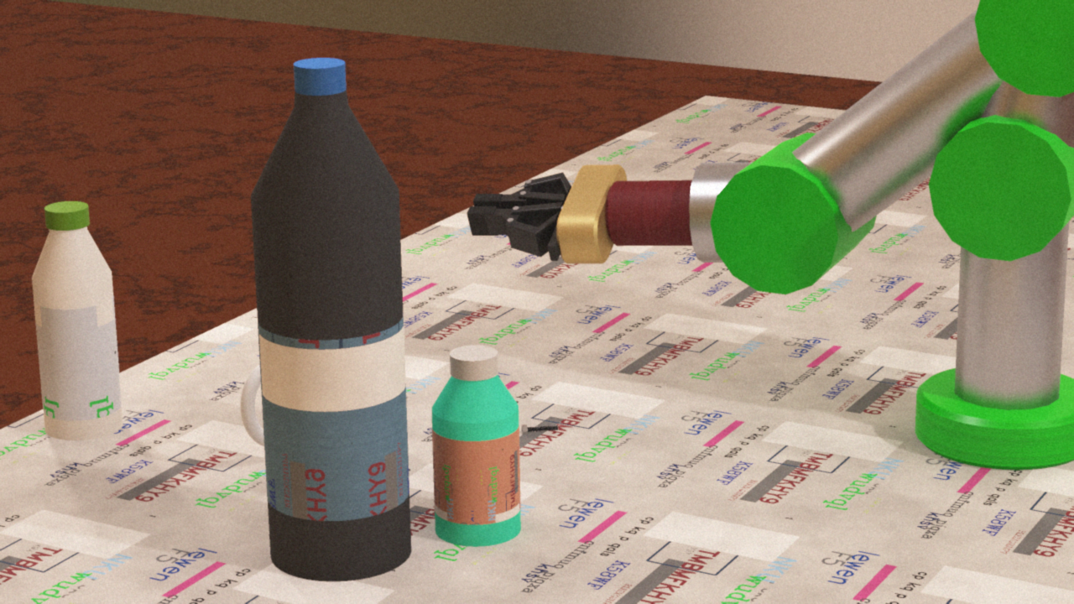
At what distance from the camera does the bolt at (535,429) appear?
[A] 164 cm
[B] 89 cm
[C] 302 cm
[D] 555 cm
A
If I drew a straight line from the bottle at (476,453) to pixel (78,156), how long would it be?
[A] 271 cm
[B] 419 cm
B
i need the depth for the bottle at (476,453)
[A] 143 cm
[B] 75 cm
A
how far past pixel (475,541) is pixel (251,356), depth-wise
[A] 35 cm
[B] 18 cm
A
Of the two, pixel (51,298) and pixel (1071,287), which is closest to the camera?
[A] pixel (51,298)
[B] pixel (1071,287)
A
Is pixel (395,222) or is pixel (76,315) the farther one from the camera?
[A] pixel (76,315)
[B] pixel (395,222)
A
